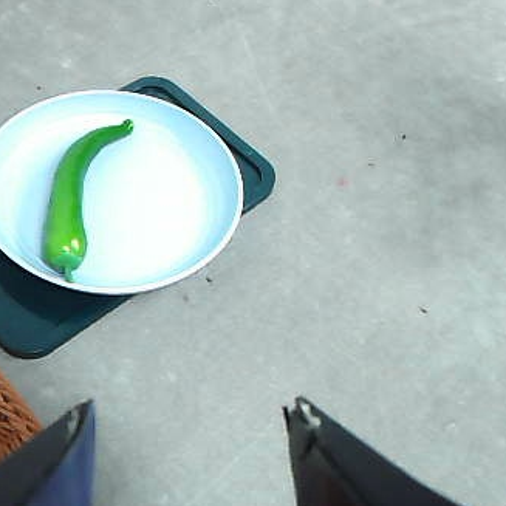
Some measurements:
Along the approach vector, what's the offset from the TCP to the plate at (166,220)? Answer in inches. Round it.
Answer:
approximately 17 inches
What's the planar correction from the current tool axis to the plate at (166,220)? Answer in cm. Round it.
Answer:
left 2 centimetres / down 8 centimetres
